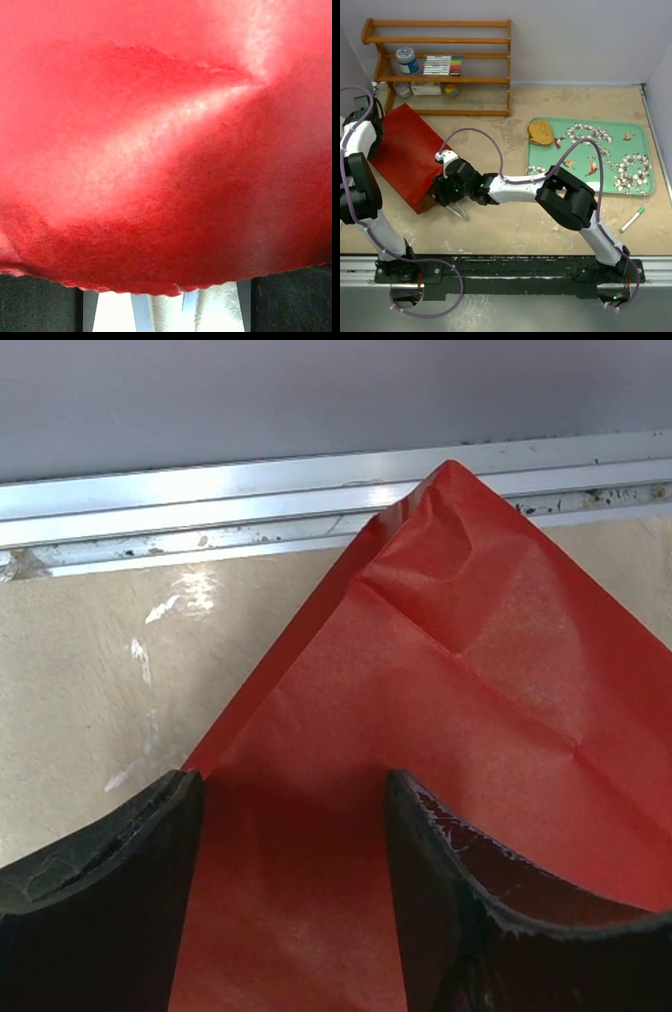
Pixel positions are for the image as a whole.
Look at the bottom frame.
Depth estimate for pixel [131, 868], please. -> 90 mm
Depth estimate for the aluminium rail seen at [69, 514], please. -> 236 mm
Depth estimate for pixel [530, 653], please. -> 184 mm
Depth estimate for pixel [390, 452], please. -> 265 mm
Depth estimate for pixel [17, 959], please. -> 56 mm
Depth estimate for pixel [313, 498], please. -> 253 mm
